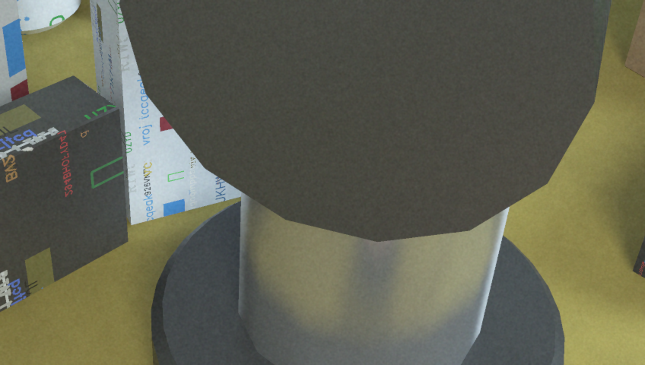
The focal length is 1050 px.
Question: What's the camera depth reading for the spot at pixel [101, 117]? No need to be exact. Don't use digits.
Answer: Thirty-nine centimetres

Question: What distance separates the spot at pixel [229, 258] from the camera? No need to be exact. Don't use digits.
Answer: Thirty-eight centimetres

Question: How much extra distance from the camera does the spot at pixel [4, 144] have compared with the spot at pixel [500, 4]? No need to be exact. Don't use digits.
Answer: Fifteen centimetres

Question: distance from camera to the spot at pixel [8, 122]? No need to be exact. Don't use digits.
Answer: Thirty-eight centimetres

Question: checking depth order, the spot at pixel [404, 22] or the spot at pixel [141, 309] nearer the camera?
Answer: The spot at pixel [404, 22]

